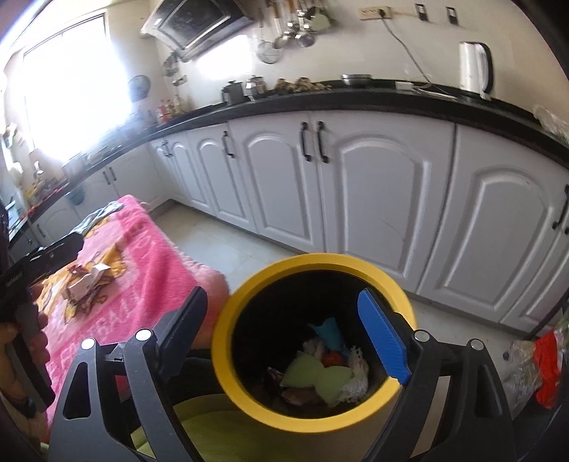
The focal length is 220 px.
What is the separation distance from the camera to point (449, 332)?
57.1 cm

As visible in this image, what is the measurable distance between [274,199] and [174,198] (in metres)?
1.28

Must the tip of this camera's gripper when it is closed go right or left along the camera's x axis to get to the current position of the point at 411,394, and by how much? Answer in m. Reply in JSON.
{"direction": "right", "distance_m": 0.037}

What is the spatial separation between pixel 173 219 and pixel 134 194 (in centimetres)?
43.4

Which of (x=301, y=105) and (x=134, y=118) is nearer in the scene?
(x=301, y=105)

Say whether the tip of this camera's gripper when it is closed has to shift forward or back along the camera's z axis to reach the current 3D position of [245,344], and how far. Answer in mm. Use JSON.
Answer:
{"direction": "forward", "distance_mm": 185}

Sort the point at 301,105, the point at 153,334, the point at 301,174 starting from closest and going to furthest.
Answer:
the point at 153,334, the point at 301,105, the point at 301,174

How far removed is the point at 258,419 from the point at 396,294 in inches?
9.36

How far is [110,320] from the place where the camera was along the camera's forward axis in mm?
247

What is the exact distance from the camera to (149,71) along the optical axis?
5.091ft

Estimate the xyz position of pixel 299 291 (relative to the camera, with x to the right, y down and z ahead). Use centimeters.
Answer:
(3.0, 10.4, 38.4)

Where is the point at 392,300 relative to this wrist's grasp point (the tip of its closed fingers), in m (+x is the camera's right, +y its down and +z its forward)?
(0.152, 0.057, 0.140)

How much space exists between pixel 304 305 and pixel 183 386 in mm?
270

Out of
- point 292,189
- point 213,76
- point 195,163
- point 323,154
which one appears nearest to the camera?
point 323,154

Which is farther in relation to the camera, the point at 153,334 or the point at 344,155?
the point at 344,155

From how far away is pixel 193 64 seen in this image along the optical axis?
54.36 inches

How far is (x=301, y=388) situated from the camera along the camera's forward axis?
351mm

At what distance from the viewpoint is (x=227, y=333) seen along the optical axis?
27.7 cm

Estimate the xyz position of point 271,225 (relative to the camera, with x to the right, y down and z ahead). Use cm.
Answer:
(-5.2, -3.7, 102.1)

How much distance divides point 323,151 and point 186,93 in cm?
189.8

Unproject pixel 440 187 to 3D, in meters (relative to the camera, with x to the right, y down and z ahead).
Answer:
(0.392, -0.115, 0.430)

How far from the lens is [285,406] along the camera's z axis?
0.34 m

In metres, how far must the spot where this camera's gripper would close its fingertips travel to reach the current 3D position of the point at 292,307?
0.29

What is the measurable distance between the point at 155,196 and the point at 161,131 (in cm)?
73.4

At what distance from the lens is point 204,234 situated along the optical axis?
1422 mm

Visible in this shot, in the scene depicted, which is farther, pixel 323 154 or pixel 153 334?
pixel 323 154

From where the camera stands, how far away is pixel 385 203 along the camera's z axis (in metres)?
0.57
